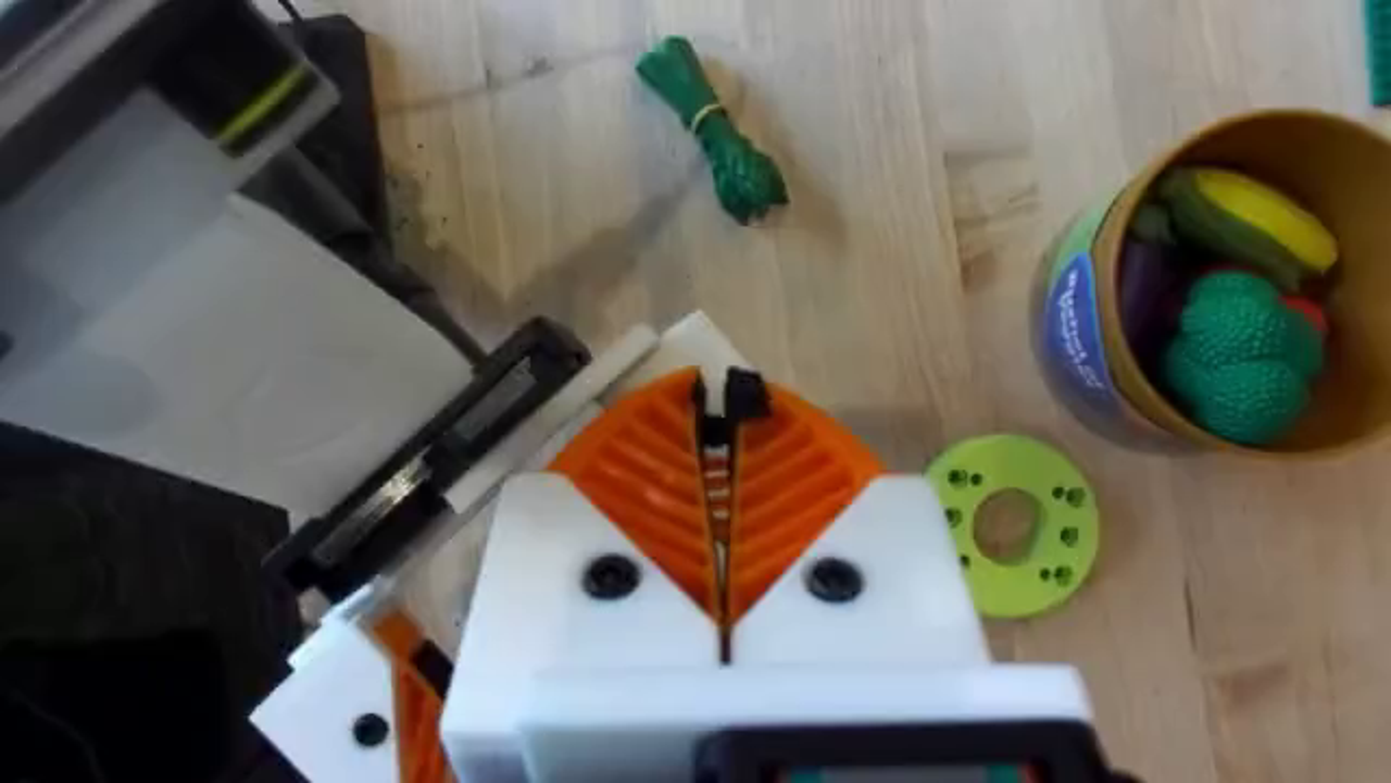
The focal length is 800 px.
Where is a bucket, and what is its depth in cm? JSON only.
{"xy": [1218, 286], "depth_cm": 32.5}
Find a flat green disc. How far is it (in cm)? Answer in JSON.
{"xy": [1011, 518], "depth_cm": 40.3}
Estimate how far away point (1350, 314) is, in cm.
36.2
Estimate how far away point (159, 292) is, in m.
0.14
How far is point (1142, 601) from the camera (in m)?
0.41
